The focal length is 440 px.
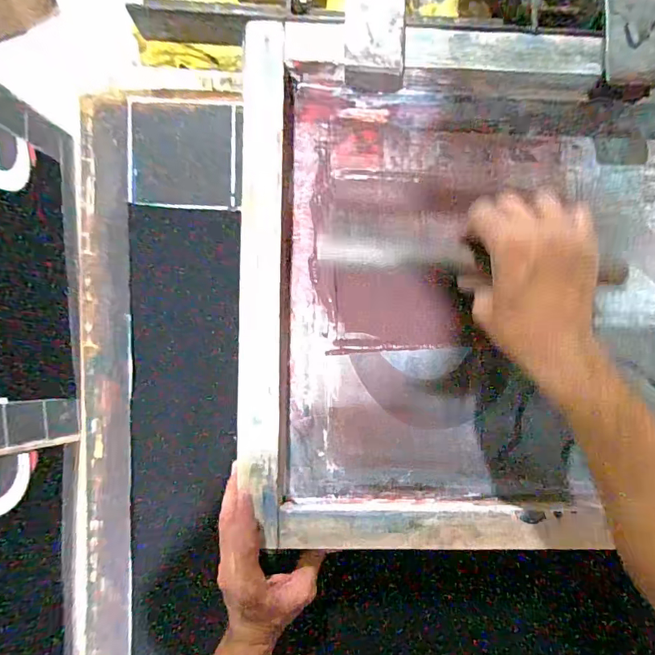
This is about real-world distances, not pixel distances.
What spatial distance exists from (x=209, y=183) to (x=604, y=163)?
1.283 ft

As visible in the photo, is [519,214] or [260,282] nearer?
[519,214]

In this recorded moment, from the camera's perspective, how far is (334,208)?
1.488ft

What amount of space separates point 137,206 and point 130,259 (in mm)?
51

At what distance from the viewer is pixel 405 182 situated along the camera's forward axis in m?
0.454

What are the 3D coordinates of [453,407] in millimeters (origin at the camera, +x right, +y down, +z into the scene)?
(126, 80, 417)

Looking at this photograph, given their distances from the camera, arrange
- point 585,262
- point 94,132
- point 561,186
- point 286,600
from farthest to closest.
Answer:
point 94,132, point 561,186, point 286,600, point 585,262

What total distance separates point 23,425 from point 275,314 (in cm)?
97.5

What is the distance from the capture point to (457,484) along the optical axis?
1.320ft

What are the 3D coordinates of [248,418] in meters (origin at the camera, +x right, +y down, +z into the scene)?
(-0.066, 0.083, 0.393)

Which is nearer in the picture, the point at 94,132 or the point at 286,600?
the point at 286,600

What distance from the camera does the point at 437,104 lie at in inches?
18.05

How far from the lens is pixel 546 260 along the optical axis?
297mm

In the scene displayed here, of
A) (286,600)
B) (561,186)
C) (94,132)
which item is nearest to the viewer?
(286,600)

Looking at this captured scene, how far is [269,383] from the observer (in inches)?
15.78

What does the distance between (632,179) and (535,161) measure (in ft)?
0.331

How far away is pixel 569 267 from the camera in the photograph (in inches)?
11.70

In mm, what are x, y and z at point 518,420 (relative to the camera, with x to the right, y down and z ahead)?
(187, 91, 401)

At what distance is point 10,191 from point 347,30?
1017 millimetres

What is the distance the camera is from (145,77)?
50.8cm

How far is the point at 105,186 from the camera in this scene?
49.6cm

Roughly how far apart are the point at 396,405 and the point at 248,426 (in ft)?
0.462
